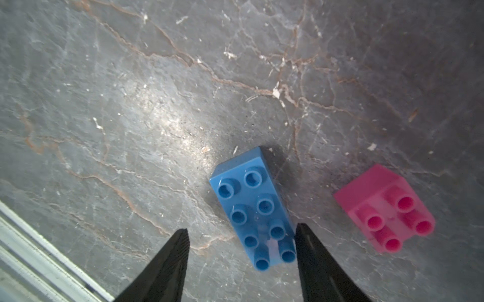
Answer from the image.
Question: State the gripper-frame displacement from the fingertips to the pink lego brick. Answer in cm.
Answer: right: 7.2 centimeters, up: 2.5 centimeters, forward: 0.4 centimeters

